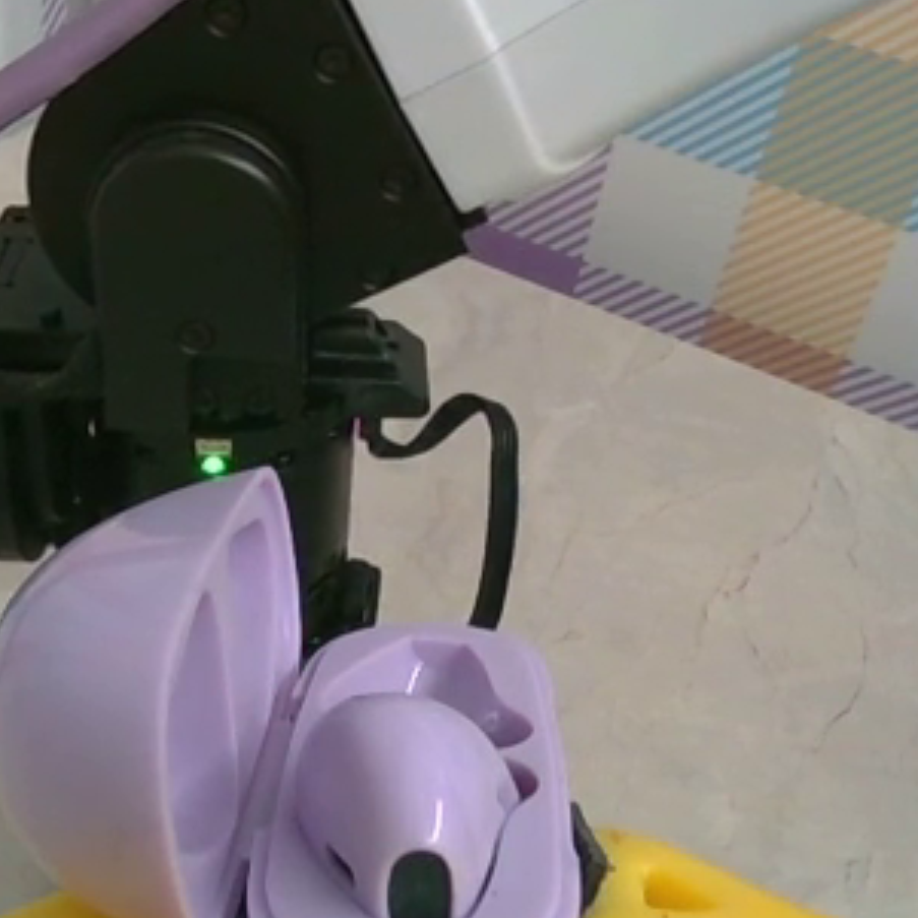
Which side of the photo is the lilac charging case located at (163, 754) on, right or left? left
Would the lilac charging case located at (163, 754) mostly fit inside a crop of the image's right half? no
